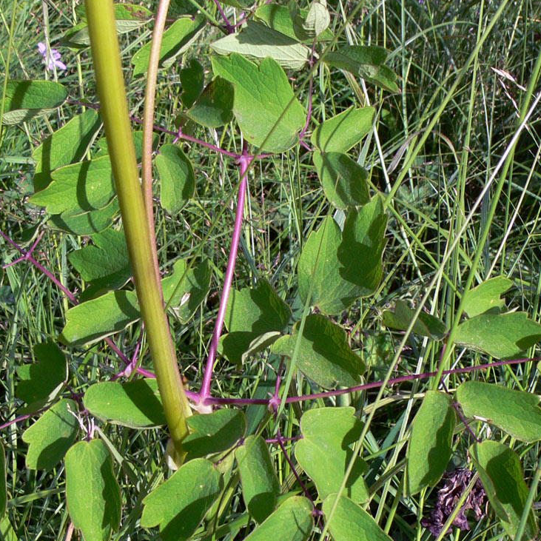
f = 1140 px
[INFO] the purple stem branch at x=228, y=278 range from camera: 0.33 m
